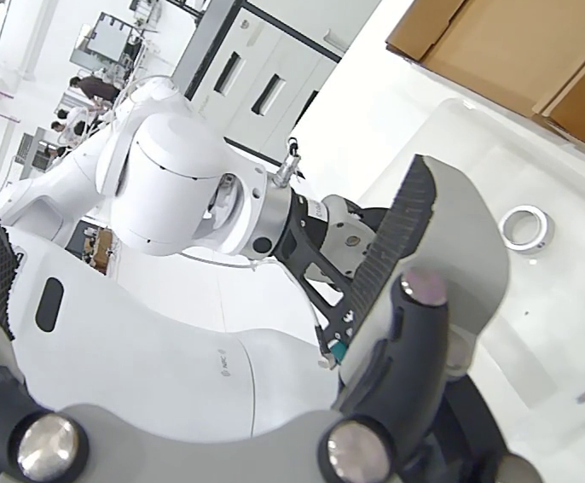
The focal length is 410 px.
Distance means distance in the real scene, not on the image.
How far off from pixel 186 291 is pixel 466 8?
340.3 centimetres

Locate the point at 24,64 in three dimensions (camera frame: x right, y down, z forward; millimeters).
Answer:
(-3752, -2413, 4825)

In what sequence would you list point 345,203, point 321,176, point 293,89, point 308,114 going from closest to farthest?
point 345,203
point 321,176
point 308,114
point 293,89

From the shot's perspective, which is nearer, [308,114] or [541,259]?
[541,259]

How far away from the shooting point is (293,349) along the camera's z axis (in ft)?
1.97

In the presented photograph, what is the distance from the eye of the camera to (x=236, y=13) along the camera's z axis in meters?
0.91

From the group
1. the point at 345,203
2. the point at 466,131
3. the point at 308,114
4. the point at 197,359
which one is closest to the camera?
the point at 345,203

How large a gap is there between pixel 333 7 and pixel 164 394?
0.96 metres

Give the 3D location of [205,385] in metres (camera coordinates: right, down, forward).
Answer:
(-0.108, 0.171, 0.499)

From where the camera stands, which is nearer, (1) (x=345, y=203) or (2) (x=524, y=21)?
(1) (x=345, y=203)

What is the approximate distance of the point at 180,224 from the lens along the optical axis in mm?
298

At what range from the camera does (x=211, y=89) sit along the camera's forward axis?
3.252 feet

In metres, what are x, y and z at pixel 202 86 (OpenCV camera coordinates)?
(-0.233, -0.384, 0.976)

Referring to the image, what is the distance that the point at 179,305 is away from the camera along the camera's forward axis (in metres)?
3.70

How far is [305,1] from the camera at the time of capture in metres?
0.96

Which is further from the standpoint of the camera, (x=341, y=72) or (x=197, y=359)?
(x=341, y=72)

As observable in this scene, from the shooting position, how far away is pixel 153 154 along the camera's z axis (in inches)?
10.53

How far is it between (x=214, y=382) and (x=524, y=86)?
0.52m

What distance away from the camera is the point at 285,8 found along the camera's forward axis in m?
0.95

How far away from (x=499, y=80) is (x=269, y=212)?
16.59 inches

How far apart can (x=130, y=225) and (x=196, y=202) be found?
5.7 centimetres

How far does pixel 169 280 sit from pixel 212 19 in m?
3.37

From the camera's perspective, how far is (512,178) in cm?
50.7
